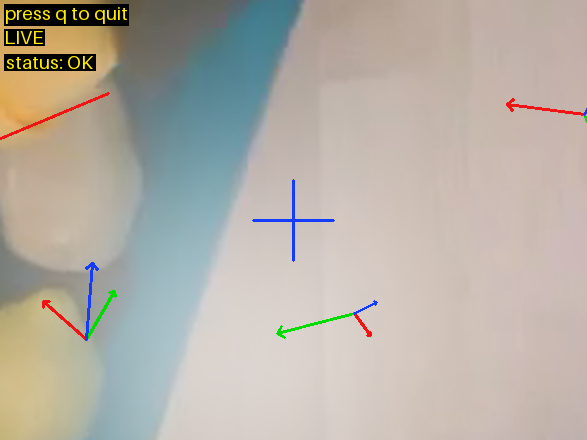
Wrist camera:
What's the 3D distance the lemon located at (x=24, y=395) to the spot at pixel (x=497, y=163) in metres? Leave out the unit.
0.162
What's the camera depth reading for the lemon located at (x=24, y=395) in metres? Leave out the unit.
0.207
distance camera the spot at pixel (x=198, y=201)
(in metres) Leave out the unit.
0.201
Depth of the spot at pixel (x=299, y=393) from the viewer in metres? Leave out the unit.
0.273
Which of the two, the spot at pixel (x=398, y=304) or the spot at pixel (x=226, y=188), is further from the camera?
spot at pixel (x=398, y=304)
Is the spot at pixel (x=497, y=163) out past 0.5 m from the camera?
no
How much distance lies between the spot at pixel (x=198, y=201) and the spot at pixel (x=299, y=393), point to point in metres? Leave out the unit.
0.097
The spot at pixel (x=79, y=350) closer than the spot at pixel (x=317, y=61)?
yes
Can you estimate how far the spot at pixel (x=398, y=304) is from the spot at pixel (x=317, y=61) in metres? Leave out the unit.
0.082
